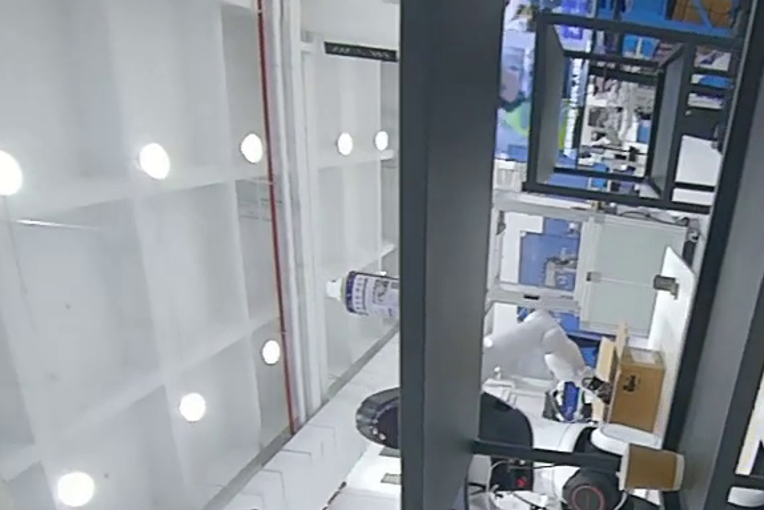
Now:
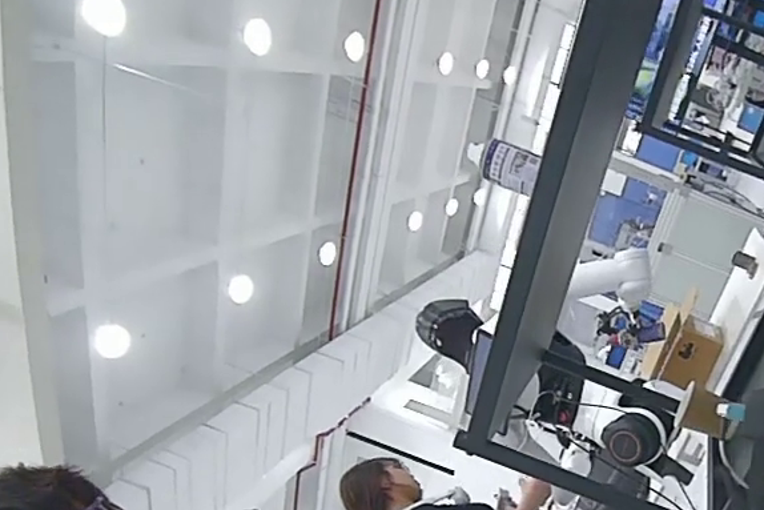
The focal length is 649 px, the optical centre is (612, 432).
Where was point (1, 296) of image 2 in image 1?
out of view
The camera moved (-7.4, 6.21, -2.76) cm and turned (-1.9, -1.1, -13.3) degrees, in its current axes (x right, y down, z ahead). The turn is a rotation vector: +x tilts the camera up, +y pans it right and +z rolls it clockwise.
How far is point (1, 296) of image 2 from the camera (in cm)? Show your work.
Match in image 1: out of view, so can't triangulate
Depth by eye ≈ 350.6 cm
